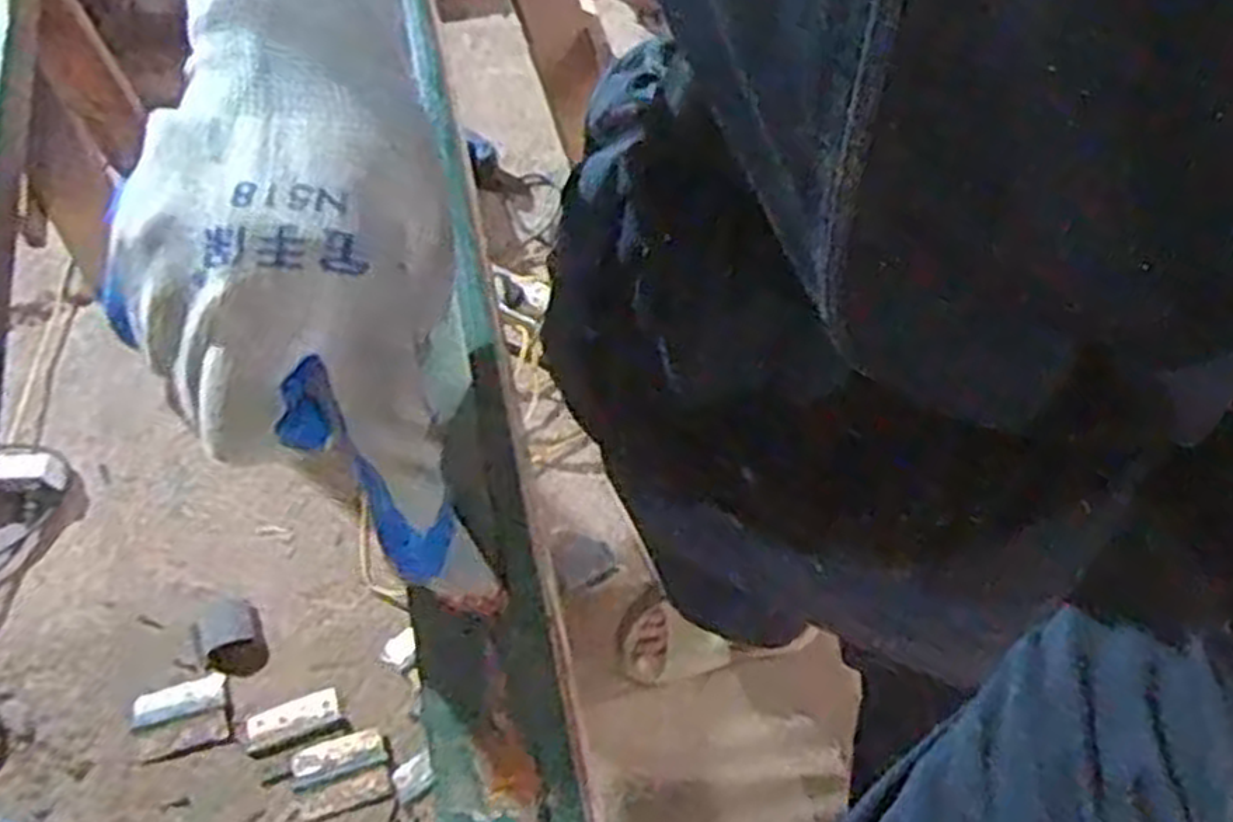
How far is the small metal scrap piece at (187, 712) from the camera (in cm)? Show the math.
Endpoints: (131, 732), (230, 703)
Real size ~ 12.1 cm
Size in the image = sqrt((230 - 131)**2 + (732 - 703)**2) = 103 px
Focal length ~ 1020 px
Distance from the camera = focal length * real size / size in the image = 1020 * 12.1 / 103 = 119.8 cm
